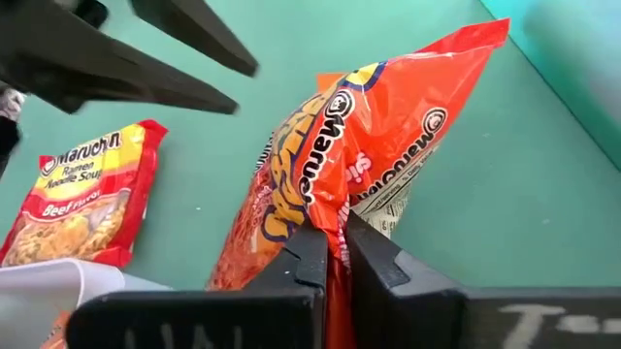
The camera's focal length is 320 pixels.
Q: If I'm looking through this camera, how far away is point (524,53) in mm?
A: About 163 millimeters
Q: Check whether point (275,97) lies at a greater depth than point (126,29).
A: Nope
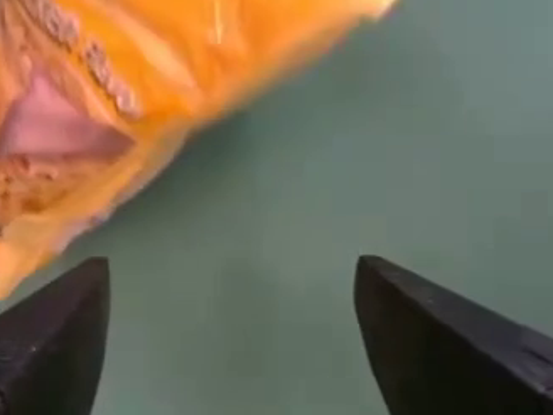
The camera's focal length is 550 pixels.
Q: If I'm looking through this camera, how far away is point (327,97) in mm?
A: About 145 millimeters
Q: Check whether point (424,274) lies at a greater depth than point (483,309).
A: Yep
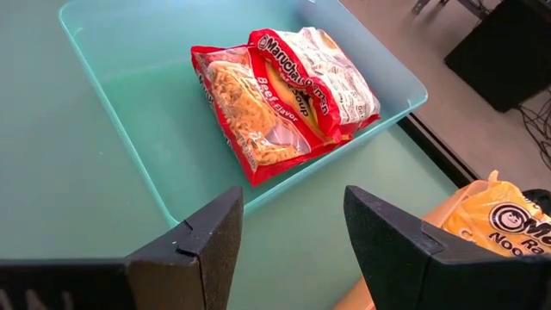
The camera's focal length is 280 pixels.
Q: If I'm looking through this camera, how far away is point (187,224) in mm?
A: About 73 millimeters
Q: Check whether point (405,185) lies at a greater depth than point (473,59).
A: Nope
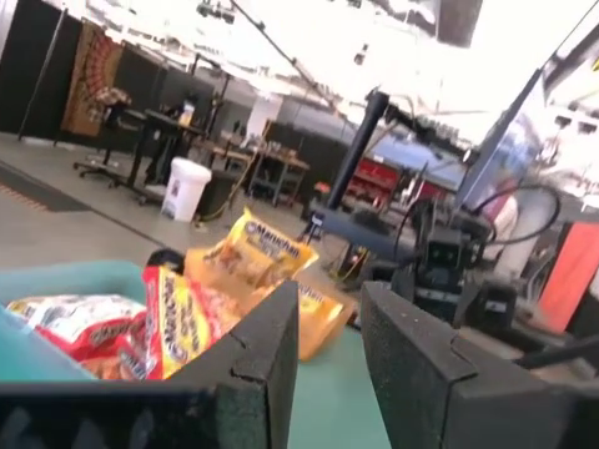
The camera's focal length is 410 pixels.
Q: If I'm looking through this camera, how far away is point (92,248) in mm?
A: About 2948 millimeters
Q: Check whether point (447,150) lies at a greater depth than point (509,309).
A: Yep
